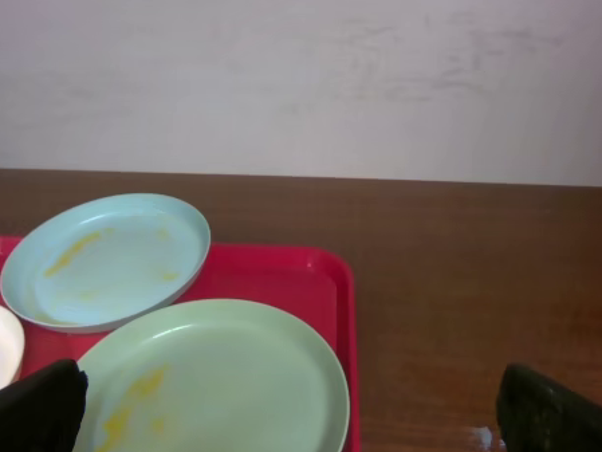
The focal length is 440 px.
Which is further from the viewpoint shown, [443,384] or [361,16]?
[361,16]

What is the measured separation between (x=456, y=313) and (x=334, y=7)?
38.1 cm

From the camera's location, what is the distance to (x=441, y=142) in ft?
1.935

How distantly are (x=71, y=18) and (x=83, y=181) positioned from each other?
21.8 centimetres

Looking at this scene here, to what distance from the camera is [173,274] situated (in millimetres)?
403

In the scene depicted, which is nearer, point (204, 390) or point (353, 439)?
point (353, 439)

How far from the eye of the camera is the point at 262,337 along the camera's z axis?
13.37 inches

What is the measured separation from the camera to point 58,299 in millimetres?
379

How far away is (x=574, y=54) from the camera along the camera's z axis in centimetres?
52.2

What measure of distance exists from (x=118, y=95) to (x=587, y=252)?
24.02 inches

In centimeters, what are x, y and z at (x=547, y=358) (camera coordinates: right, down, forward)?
(18.5, 10.0, 33.0)

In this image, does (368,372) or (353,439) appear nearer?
(353,439)

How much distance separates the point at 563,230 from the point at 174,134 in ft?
1.679

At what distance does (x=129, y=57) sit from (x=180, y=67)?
0.071 metres

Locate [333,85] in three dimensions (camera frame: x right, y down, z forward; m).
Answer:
(0.042, -0.184, 0.568)

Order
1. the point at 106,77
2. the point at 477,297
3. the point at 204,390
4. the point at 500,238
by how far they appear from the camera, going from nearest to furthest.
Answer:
the point at 204,390
the point at 477,297
the point at 500,238
the point at 106,77

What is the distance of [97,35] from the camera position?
0.565 m

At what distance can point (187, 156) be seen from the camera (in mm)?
634

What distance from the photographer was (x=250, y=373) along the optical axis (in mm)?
312

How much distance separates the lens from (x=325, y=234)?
1.611 feet

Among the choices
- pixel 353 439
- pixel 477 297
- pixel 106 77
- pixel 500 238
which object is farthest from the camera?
pixel 106 77

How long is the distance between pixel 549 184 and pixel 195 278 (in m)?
0.494

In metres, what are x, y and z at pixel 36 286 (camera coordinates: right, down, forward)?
(-0.242, 0.055, 0.390)
